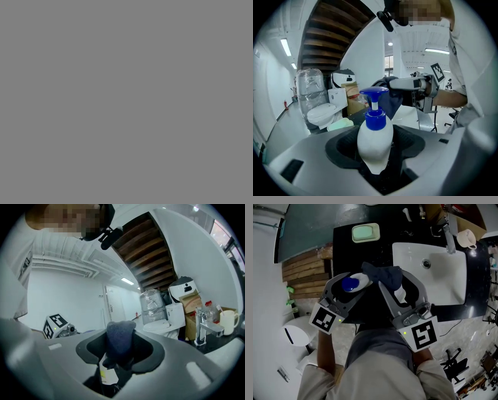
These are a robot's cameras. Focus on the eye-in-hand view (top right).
which farther the white toilet near x=323, y=113 or the point at x=349, y=71	The point at x=349, y=71.
which farther the point at x=331, y=115 or the point at x=348, y=89	The point at x=348, y=89.
which farther the point at x=399, y=116 or the point at x=351, y=58	The point at x=351, y=58.
the point at x=400, y=58 camera range	60.6 inches.
viewer distance to the point at x=358, y=69	55.2 inches.
distance between the point at x=399, y=116 and the white toilet near x=323, y=113	34.7 inches.
real distance the point at x=348, y=89 to the point at x=349, y=71	20.9 inches.
